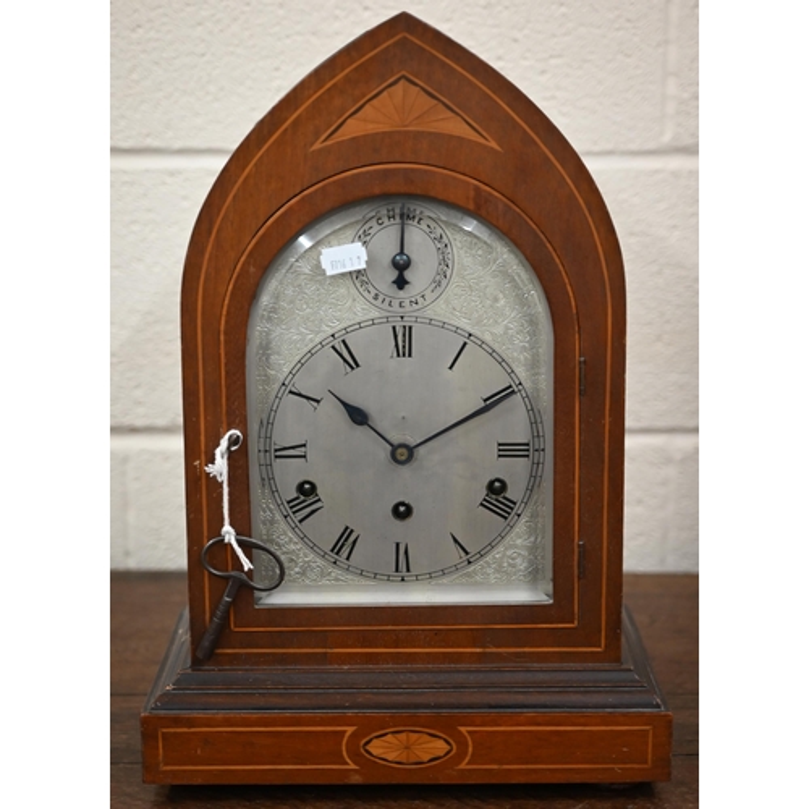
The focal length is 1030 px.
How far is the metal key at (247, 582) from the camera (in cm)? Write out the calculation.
Opposite edges: (282, 561), (195, 653)
Real span ≈ 10.9 cm
Span in the image = √((282 - 195)² + (653 - 561)²) = 127 px
Depth = focal length × real span / span in the image = 1030 × 10.9 / 127 = 88.4 cm
